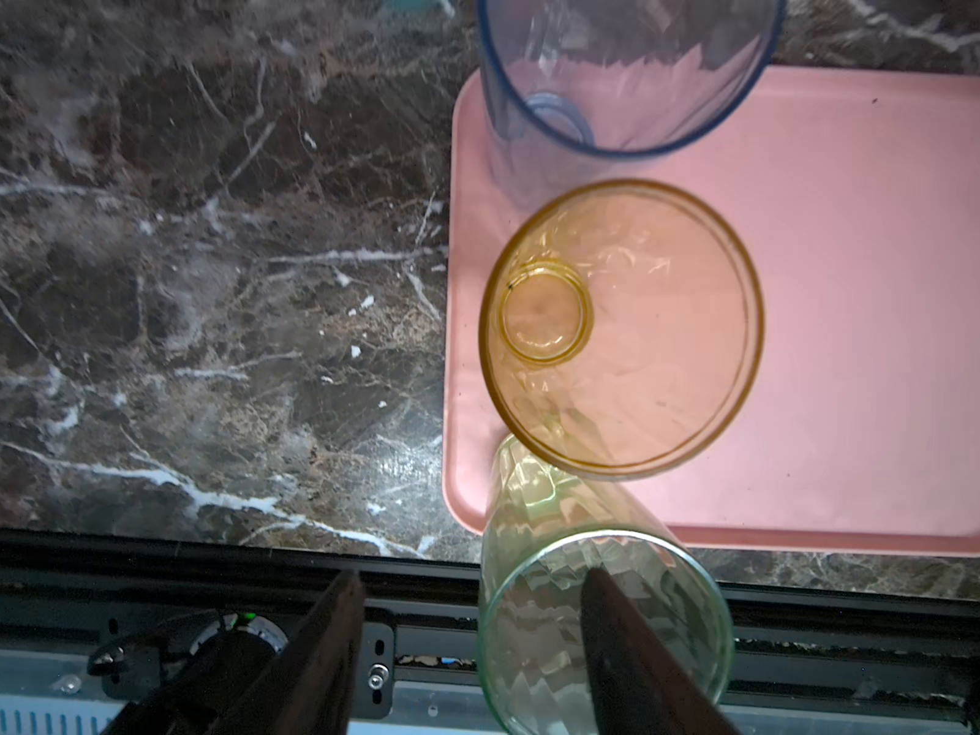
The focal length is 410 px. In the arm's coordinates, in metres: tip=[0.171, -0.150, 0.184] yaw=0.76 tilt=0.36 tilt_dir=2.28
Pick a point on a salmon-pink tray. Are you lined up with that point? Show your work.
Salmon-pink tray: pixel (885, 185)
Where the gripper would land: (457, 408)
Offset right in the image ≈ 0.260 m
Offset up in the image ≈ 0.130 m
Image right, in the arm's axes = (cos(yaw), sin(yaw)) = (cos(0.76), sin(0.76)) = (0.725, 0.689)
Image up, in the arm's axes = (-sin(yaw), cos(yaw)) = (-0.689, 0.725)
Move = offset right · image right + offset up · image up = 0.260 · (0.725, 0.689) + 0.130 · (-0.689, 0.725) = (0.099, 0.273) m
Goal = tip + move = (0.171, -0.150) + (0.099, 0.273) = (0.270, 0.123) m
Length of the move = √(0.099² + 0.273²) = 0.290 m
Lined up (within 0.02 m)? 0.290 ≥ 0.02, so no
